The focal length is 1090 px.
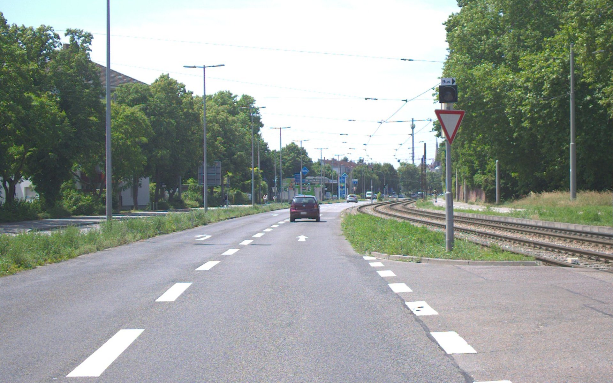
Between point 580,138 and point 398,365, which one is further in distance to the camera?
point 580,138

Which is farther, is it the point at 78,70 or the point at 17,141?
the point at 78,70

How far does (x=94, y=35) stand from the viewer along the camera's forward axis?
78.6 metres

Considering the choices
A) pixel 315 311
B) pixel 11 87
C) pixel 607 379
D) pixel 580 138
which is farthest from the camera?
pixel 580 138

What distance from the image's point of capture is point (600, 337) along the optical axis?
34.7 ft

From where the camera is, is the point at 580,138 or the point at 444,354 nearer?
the point at 444,354

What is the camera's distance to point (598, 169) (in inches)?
3070

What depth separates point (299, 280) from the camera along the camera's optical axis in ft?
62.7

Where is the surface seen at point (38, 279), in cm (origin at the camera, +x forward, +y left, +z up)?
(2005, 488, -168)

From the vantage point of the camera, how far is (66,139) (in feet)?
224

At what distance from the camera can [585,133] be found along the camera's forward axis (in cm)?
6666

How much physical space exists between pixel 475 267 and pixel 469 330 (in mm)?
9387

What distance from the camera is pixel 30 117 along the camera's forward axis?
193 ft

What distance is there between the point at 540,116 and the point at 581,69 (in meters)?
12.0

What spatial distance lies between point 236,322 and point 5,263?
33.3 feet

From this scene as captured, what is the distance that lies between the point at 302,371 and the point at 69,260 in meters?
16.4

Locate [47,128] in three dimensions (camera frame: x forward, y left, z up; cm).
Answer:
(6705, 1574, 363)

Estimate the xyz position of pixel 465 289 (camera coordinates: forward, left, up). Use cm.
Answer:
(1645, -241, -151)

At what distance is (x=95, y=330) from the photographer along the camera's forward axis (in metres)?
12.2

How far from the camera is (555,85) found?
78.0 meters

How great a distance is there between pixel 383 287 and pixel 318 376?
844 centimetres

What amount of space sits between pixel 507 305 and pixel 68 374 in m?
6.55

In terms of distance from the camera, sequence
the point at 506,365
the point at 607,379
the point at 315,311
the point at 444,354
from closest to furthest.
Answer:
the point at 607,379, the point at 506,365, the point at 444,354, the point at 315,311
